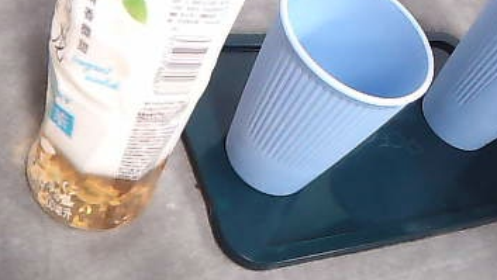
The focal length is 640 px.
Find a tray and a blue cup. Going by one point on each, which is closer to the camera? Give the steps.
Tray: at (407, 186), depth ≈ 43.9 cm
Blue cup: at (345, 59), depth ≈ 37.0 cm
Compare the depths: 37.0 < 43.9
Closer to the camera: blue cup
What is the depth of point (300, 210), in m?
0.39
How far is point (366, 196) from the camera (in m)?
0.42
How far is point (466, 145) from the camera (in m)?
0.47
